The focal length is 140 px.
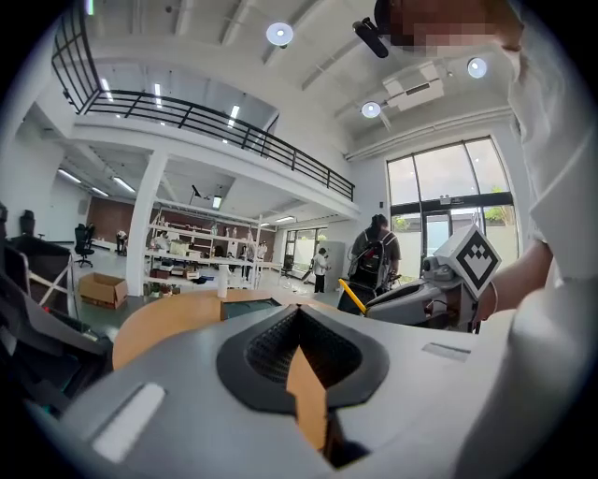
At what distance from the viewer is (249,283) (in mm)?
2656

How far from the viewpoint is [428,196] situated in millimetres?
3064

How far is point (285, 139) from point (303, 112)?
1.419 m

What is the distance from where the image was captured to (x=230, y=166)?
220.3 centimetres

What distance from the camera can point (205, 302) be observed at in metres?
0.629

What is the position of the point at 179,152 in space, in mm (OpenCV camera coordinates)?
(-1921, -1366, 1654)

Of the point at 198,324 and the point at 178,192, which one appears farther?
the point at 178,192

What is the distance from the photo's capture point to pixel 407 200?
3.524 metres

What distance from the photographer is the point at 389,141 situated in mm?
3444

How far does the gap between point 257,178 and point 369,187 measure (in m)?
3.698

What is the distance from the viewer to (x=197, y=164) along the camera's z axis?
76.76 inches

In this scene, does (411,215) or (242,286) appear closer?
(242,286)

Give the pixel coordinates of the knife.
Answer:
(354, 295)

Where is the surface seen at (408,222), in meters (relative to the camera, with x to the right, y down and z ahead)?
(3.139, -0.453, 3.464)

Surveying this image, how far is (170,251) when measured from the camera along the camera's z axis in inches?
72.86

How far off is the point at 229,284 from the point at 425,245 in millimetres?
4707

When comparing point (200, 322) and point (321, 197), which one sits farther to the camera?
point (321, 197)

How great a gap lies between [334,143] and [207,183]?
4.264m
